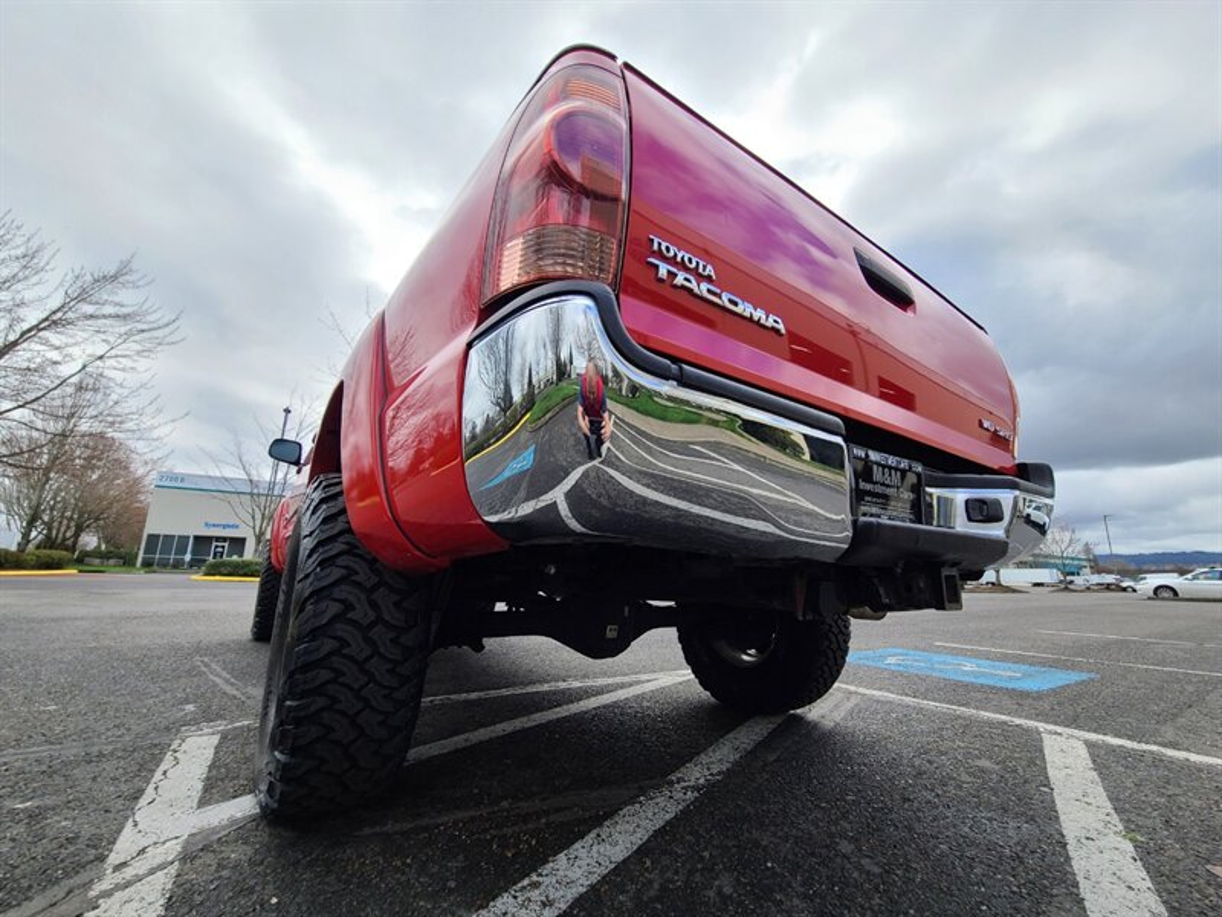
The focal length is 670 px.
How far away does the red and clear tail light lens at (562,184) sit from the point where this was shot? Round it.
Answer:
1.4 metres
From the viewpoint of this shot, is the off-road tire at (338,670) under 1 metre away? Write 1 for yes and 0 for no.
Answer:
0
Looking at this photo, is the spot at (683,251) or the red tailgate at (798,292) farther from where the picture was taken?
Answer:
The red tailgate at (798,292)
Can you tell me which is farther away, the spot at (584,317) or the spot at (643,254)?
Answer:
The spot at (643,254)
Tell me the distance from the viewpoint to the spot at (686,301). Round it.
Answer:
1.4 metres
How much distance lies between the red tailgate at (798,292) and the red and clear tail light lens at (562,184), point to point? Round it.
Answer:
0.7 metres
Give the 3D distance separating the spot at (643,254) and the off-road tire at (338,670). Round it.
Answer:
1.2 metres
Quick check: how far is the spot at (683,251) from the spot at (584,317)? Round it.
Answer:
0.4 metres
